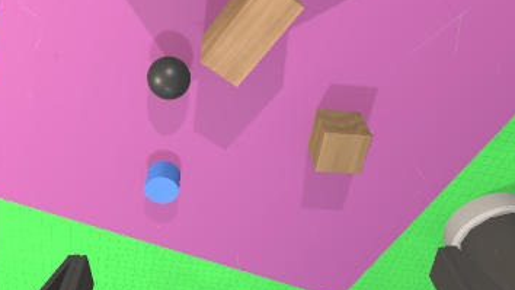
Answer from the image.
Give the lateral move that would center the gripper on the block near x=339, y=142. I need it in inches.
Just about 2.9in to the right.

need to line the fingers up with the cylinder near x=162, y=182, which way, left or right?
For the cylinder near x=162, y=182, it's left.

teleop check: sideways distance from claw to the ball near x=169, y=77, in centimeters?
About 5.0cm to the left, I think.

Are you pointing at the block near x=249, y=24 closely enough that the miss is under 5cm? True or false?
true

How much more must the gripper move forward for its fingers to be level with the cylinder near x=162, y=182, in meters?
About 0.197m, forward only.

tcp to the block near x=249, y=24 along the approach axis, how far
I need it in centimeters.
17.0cm.

